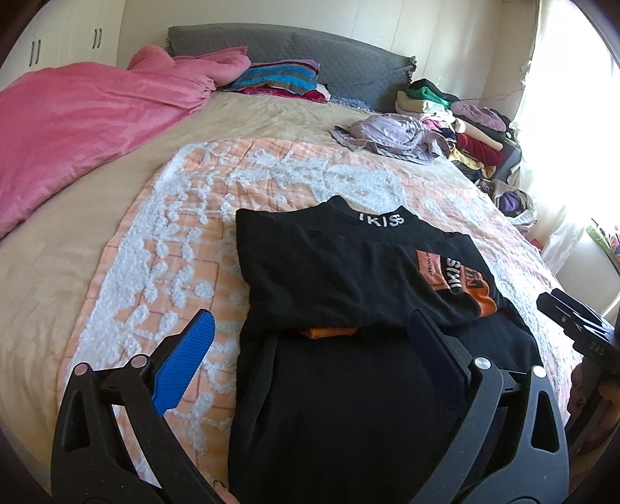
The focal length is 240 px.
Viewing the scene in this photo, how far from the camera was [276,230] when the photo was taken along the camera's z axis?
0.888ft

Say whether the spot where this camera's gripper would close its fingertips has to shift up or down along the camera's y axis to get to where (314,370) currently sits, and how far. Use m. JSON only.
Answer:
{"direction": "down", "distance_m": 0.064}

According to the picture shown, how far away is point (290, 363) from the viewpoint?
0.571ft

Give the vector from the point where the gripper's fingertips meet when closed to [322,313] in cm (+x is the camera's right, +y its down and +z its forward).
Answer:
(1.1, 2.2, 6.7)

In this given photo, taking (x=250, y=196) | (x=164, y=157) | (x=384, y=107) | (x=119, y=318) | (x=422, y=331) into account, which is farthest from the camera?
(x=384, y=107)

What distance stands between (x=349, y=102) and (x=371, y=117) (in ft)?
3.383

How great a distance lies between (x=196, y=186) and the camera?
35.2 centimetres

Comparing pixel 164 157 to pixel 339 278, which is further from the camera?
pixel 164 157

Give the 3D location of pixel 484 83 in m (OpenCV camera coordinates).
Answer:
(1.916, -1.792, 1.610)

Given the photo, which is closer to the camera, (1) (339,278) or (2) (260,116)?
(1) (339,278)

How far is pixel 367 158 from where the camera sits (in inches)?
24.80

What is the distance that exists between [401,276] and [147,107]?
74.1 centimetres

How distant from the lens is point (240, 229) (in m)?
0.264

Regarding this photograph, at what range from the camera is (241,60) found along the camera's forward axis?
1.235 metres

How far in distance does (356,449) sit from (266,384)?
0.088 metres

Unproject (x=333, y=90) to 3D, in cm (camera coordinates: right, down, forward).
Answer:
(18.7, -125.0, 160.7)

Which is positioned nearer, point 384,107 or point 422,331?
point 422,331

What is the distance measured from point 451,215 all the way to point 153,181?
2.032ft

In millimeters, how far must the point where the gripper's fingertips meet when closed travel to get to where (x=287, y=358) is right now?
73

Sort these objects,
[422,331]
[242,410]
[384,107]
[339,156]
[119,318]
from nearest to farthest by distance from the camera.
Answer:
1. [422,331]
2. [242,410]
3. [119,318]
4. [339,156]
5. [384,107]

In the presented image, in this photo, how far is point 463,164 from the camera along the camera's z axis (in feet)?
4.706

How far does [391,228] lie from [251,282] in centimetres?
23.5

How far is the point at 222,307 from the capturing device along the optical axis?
8.41 inches

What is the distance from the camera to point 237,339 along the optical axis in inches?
7.59

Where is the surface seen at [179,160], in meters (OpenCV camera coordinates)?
(-0.252, -0.168, 0.393)

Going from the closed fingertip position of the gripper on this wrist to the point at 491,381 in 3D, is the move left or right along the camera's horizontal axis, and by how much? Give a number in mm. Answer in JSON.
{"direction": "right", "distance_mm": 59}

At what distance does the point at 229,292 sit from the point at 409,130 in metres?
0.914
